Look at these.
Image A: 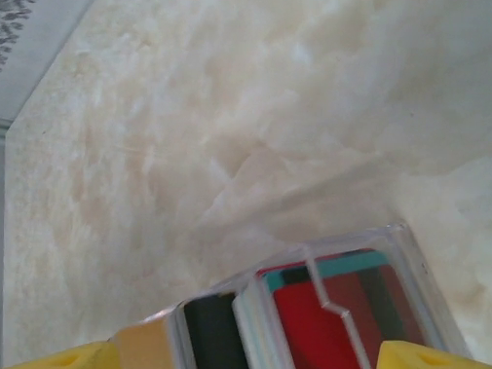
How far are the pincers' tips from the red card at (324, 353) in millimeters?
41
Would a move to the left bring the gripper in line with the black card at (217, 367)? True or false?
true
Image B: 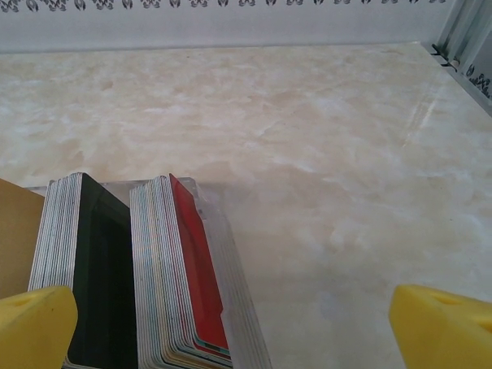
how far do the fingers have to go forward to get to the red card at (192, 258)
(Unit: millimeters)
40
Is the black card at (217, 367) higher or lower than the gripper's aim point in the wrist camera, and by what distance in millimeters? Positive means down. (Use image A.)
38
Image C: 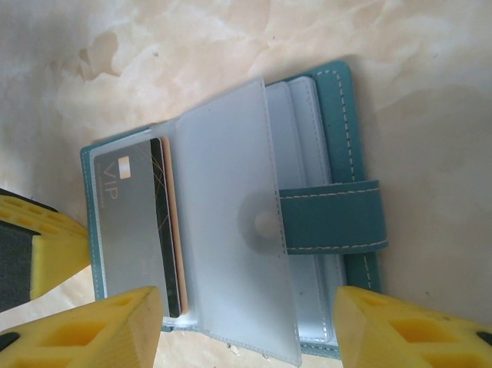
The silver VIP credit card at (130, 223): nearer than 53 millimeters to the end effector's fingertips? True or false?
false
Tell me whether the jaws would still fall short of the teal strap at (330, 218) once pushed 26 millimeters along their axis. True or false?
false
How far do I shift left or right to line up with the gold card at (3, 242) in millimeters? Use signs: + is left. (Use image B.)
93
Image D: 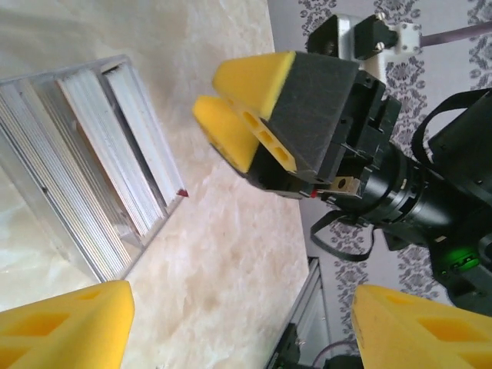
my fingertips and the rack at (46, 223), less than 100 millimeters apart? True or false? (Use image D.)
false
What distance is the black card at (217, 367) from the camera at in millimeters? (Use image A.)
140
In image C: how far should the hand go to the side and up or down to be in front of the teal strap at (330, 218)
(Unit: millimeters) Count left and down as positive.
-27, -20
